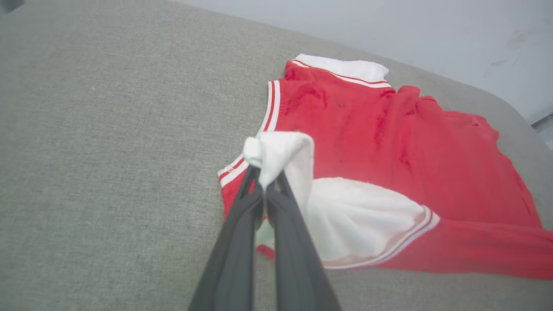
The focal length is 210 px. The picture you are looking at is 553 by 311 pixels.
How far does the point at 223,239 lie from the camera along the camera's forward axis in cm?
6.3

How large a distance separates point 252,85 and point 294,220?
23.8cm

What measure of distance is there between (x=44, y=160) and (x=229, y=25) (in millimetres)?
319

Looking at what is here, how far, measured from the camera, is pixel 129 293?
144 mm

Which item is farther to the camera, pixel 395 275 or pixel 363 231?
pixel 395 275

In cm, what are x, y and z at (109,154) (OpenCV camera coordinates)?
(-14.7, 0.6, 18.5)

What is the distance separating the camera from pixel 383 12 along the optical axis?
54.8cm

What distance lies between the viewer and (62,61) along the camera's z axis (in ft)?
0.766

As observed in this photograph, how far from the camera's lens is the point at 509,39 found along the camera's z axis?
59.0 centimetres

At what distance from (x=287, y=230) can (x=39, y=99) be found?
283mm

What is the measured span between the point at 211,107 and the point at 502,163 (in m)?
0.447

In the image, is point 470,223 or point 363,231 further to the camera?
point 470,223

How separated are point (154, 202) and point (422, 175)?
0.299 metres

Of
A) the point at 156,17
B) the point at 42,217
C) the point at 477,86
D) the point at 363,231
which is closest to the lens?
the point at 363,231

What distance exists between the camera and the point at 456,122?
0.349 m

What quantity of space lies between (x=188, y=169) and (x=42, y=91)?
0.578 feet

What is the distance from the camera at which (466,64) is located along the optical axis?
26.01 inches

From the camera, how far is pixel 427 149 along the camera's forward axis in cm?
29.3

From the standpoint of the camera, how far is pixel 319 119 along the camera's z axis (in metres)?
0.260

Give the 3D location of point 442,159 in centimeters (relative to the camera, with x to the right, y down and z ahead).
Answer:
(23.2, 1.6, 28.9)

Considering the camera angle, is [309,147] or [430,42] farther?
[430,42]

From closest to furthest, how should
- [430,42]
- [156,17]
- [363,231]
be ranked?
[363,231] → [156,17] → [430,42]

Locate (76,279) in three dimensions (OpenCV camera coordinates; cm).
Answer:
(-13.9, 9.2, 13.9)
